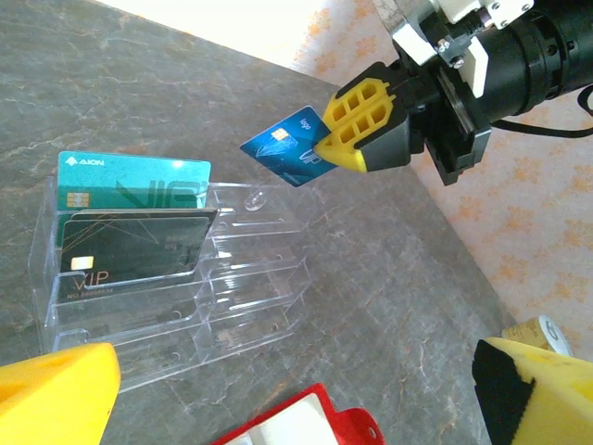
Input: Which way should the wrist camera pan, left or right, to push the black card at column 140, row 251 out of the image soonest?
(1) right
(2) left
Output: 1
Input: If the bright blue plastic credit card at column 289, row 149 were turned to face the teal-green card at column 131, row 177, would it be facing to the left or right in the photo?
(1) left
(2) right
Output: 1
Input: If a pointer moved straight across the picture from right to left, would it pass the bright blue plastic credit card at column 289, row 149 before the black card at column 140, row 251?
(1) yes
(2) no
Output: 1
